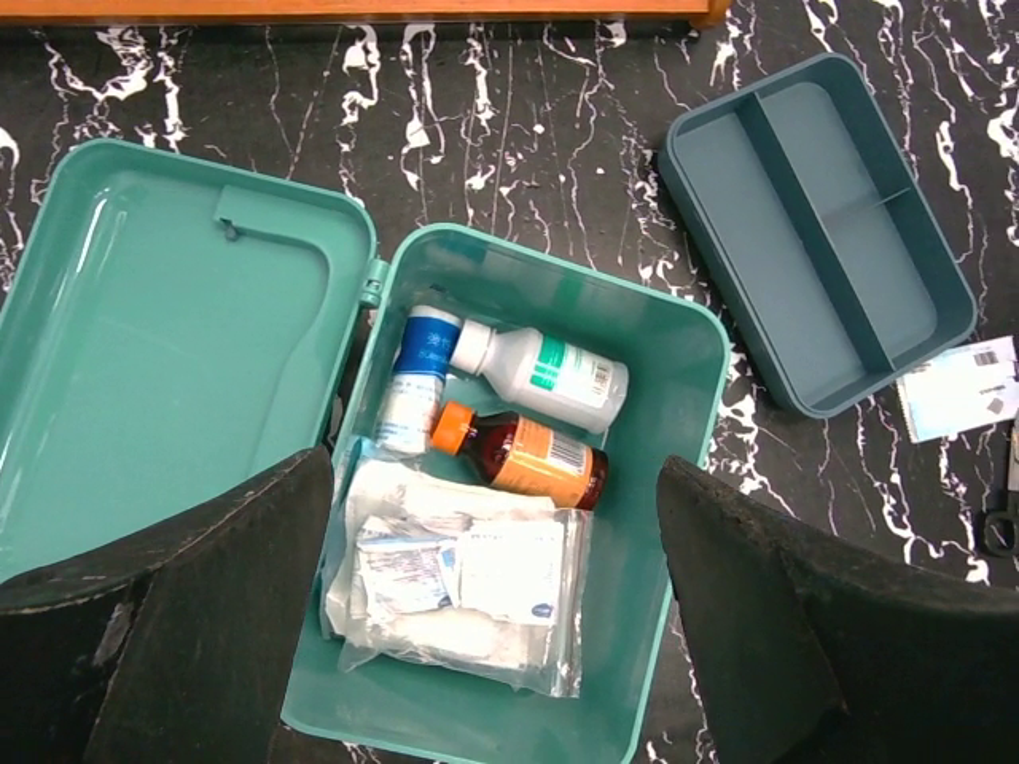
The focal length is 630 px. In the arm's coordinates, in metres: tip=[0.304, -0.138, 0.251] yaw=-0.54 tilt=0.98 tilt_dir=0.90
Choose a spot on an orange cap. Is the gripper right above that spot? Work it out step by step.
Orange cap: at (451, 428)
Going straight down, the gripper lands at: (428, 454)
Gap right in the image ≈ 0.011 m
Gap up in the image ≈ 0.014 m
Image right, in the arm's axes = (cos(yaw), sin(yaw)) = (cos(-0.54), sin(-0.54)) = (0.858, -0.514)
Image up, in the arm's axes = (-sin(yaw), cos(yaw)) = (0.514, 0.858)
Move = gap right × image right + gap up × image up = 0.011 × (0.858, -0.514) + 0.014 × (0.514, 0.858) = (0.017, 0.006) m
New position = tip + move = (0.304, -0.138) + (0.017, 0.006) = (0.321, -0.132) m
Distance to move = √(0.017² + 0.006²) = 0.018 m
Lined up (within 0.02 m)? 0.018 < 0.02, so yes
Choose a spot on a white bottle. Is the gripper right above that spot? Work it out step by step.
White bottle: at (538, 373)
Going straight down, the gripper lands at: (428, 454)
Gap right in the image ≈ 0.058 m
Gap up in the image ≈ 0.044 m
Image right, in the arm's axes = (cos(yaw), sin(yaw)) = (cos(-0.54), sin(-0.54)) = (0.858, -0.514)
Image up, in the arm's axes = (-sin(yaw), cos(yaw)) = (0.514, 0.858)
Move = gap right × image right + gap up × image up = 0.058 × (0.858, -0.514) + 0.044 × (0.514, 0.858) = (0.072, 0.008) m
New position = tip + move = (0.304, -0.138) + (0.072, 0.008) = (0.376, -0.130) m
Distance to move = √(0.072² + 0.008²) = 0.072 m
Lined up (within 0.02 m)? 0.072 ≥ 0.02, so no
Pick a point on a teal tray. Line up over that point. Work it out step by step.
Teal tray: at (801, 202)
Going straight down, the gripper lands at: (428, 454)
Gap right in the image ≈ 0.247 m
Gap up in the image ≈ 0.166 m
Image right, in the arm's axes = (cos(yaw), sin(yaw)) = (cos(-0.54), sin(-0.54)) = (0.858, -0.514)
Image up, in the arm's axes = (-sin(yaw), cos(yaw)) = (0.514, 0.858)
Move = gap right × image right + gap up × image up = 0.247 × (0.858, -0.514) + 0.166 × (0.514, 0.858) = (0.297, 0.015) m
New position = tip + move = (0.304, -0.138) + (0.297, 0.015) = (0.601, -0.123) m
Distance to move = √(0.297² + 0.015²) = 0.297 m
Lined up to begin with (within 0.02 m)? 0.297 ≥ 0.02, so no
